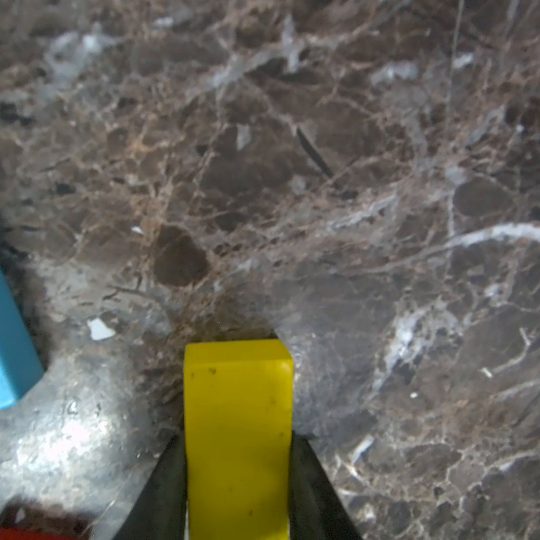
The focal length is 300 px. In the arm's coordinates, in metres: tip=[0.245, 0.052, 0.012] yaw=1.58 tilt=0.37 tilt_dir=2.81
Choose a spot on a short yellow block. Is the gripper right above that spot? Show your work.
Short yellow block: pixel (238, 397)
Going straight down, the gripper lands at: (237, 450)
Gap right in the image ≈ -0.001 m
Gap up in the image ≈ 0.022 m
Image right, in the arm's axes = (cos(yaw), sin(yaw)) = (cos(1.58), sin(1.58)) = (-0.009, 1.000)
Image up, in the arm's axes = (-sin(yaw), cos(yaw)) = (-1.000, -0.009)
Move = gap right · image right + gap up · image up = -0.001 · (-0.009, 1.000) + 0.022 · (-1.000, -0.009) = (-0.022, -0.001) m
Target = tip + move = (0.245, 0.052) + (-0.022, -0.001) = (0.223, 0.051) m
Distance to move = √((-0.022)² + (-0.001)²) = 0.022 m
Lined up (within 0.02 m)? 0.022 ≥ 0.02, so no
